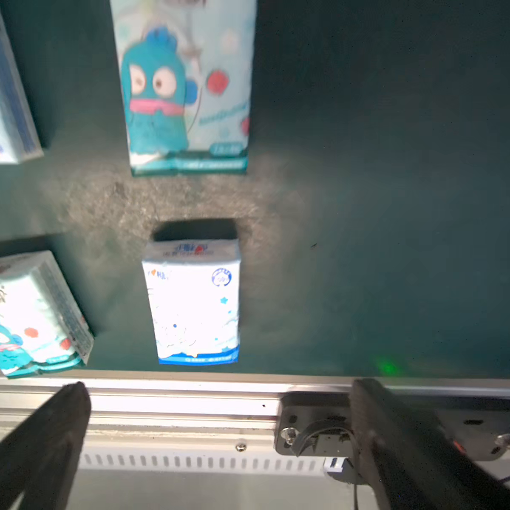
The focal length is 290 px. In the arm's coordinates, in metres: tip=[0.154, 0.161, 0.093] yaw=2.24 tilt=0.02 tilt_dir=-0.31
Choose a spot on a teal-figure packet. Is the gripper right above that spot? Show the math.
Teal-figure packet: pixel (185, 43)
Where the gripper would land: (218, 285)
Error right in the image ≈ -0.014 m
Error up in the image ≈ 0.102 m
Image right, in the arm's axes = (cos(yaw), sin(yaw)) = (cos(2.24), sin(2.24)) = (-0.620, 0.784)
Image up, in the arm's axes = (-sin(yaw), cos(yaw)) = (-0.784, -0.620)
Move = error right × image right + error up × image up = -0.014 × (-0.620, 0.784) + 0.102 × (-0.784, -0.620) = (-0.071, -0.074) m
Target = tip + move = (0.154, 0.161) + (-0.071, -0.074) = (0.083, 0.087) m
Length of the move = √((-0.071)² + (-0.074)²) = 0.103 m
Lined up (within 0.02 m)? 0.103 ≥ 0.02, so no
